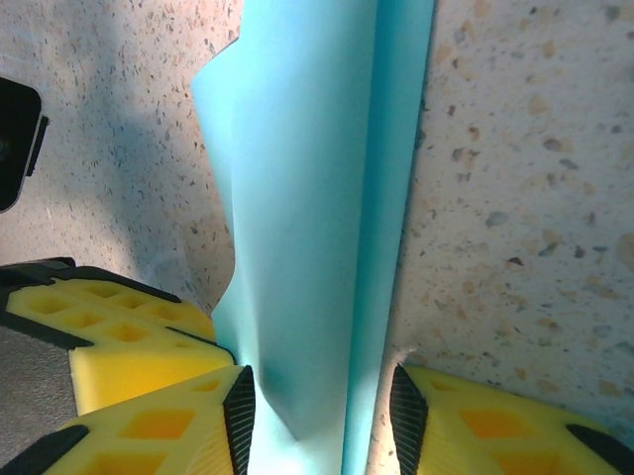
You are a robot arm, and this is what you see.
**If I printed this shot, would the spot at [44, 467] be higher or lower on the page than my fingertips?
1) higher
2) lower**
2)

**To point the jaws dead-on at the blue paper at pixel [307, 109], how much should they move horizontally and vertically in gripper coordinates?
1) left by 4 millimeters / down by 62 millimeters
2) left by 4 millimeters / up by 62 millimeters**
2)

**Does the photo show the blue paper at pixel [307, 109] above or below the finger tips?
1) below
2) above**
2)

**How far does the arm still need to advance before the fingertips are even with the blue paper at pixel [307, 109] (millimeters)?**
13 millimeters

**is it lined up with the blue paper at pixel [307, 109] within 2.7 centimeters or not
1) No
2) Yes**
1)

